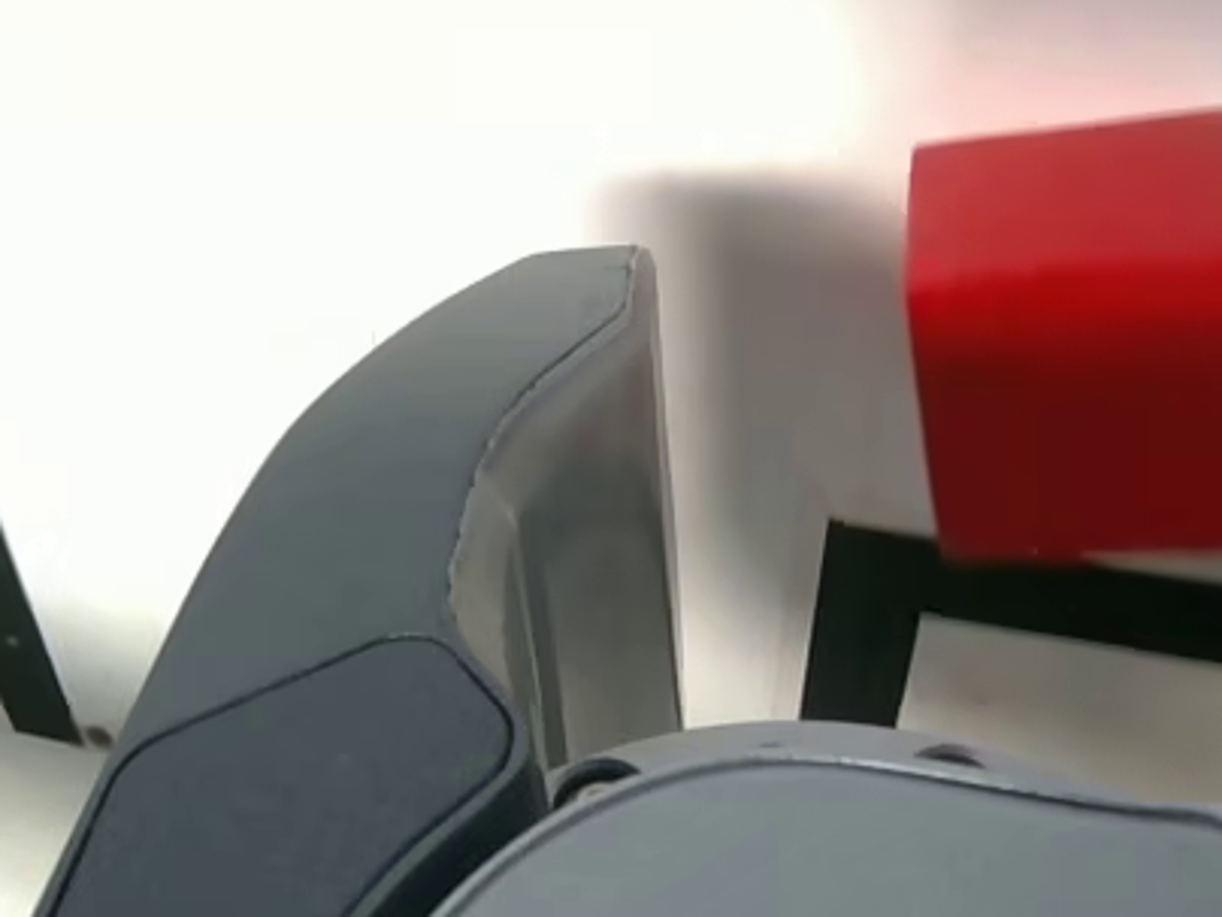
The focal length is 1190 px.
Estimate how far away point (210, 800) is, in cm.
6.7
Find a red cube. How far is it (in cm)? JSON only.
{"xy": [1105, 273], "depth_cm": 11.9}
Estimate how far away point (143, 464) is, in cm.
22.8
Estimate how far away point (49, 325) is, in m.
0.21
